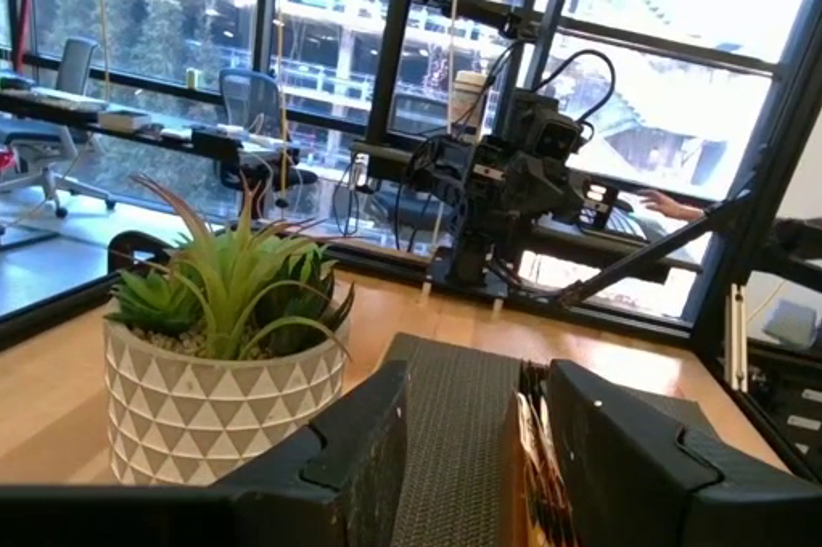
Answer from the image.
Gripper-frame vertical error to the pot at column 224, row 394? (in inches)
down: 3.2 inches
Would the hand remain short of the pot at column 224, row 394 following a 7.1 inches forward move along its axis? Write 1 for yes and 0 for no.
0
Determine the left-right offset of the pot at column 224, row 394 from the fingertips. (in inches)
left: 4.6 inches
